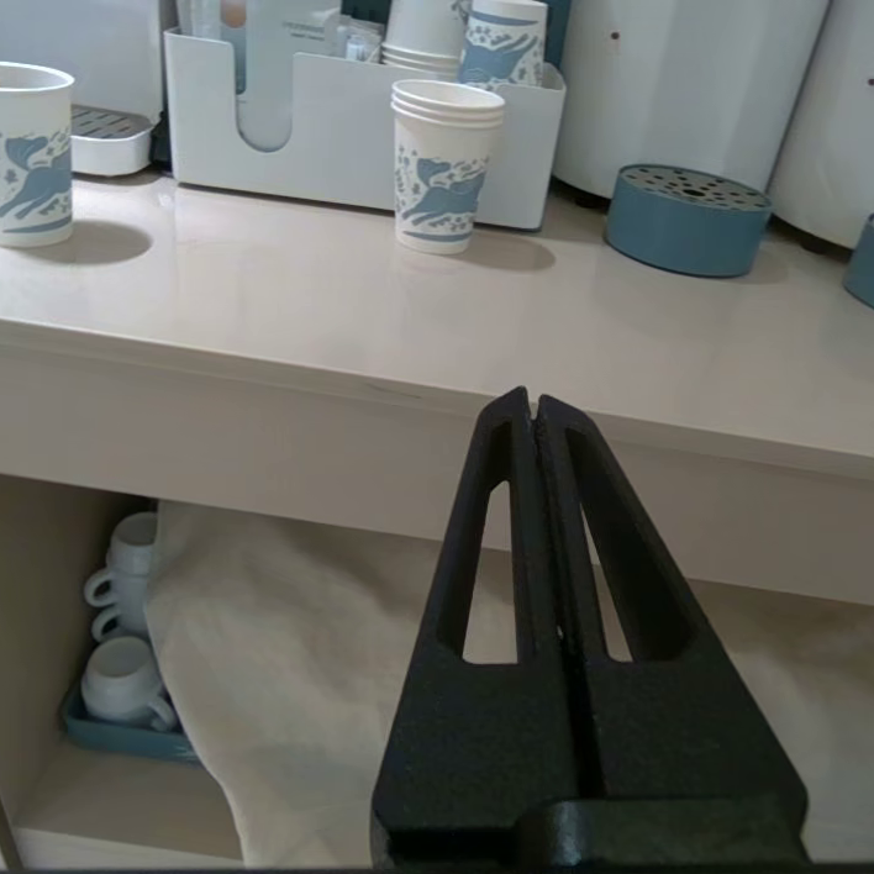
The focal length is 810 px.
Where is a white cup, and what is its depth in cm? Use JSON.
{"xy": [448, 127], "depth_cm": 50.0}
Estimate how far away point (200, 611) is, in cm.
69.0
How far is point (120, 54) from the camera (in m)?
0.619
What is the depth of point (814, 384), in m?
0.464
